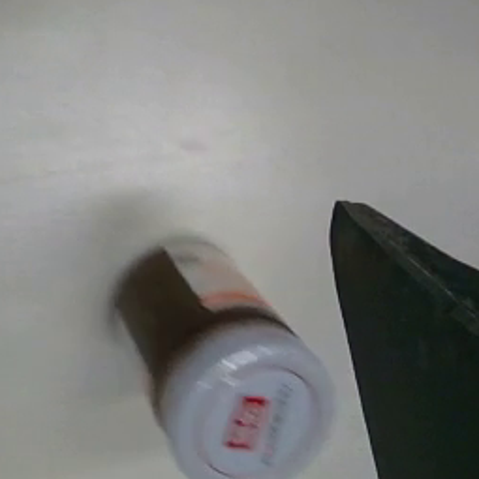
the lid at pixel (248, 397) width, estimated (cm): 5.9
